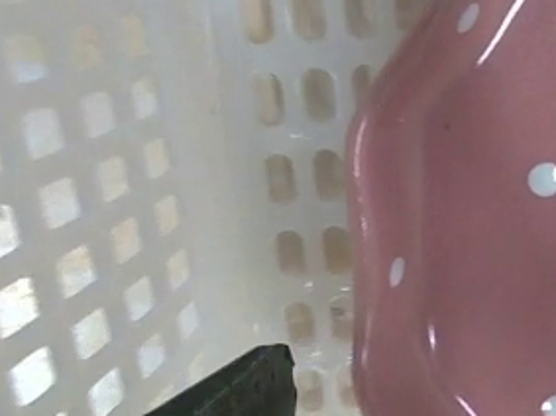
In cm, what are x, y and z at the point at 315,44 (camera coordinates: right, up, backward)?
(0.8, 3.2, -17.3)

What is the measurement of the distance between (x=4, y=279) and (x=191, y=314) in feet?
0.125

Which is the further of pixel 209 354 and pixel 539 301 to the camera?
pixel 209 354

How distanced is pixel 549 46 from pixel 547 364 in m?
0.066

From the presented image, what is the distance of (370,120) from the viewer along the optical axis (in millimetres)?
157

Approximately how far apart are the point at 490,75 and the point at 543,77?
1.0cm

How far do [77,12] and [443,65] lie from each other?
7.0 cm

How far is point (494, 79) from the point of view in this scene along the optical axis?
0.161m

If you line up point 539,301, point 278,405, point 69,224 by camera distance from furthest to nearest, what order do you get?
point 69,224
point 539,301
point 278,405

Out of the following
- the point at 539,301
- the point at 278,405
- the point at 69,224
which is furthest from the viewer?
the point at 69,224

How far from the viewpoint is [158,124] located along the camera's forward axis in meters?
0.181

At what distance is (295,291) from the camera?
188 mm

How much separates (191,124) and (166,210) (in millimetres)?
19

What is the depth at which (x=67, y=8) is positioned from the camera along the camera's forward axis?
17.7 centimetres

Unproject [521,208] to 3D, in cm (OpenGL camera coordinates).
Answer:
(4.9, 0.0, -16.6)

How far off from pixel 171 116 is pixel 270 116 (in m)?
0.019

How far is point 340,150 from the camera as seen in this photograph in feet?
0.585

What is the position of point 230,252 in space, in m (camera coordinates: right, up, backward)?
(-0.009, -0.010, -0.187)

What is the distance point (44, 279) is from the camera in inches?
7.60

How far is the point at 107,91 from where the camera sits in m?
0.180

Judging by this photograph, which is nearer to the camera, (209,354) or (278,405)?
(278,405)

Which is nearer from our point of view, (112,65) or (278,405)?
(278,405)

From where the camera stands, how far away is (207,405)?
11.8 cm
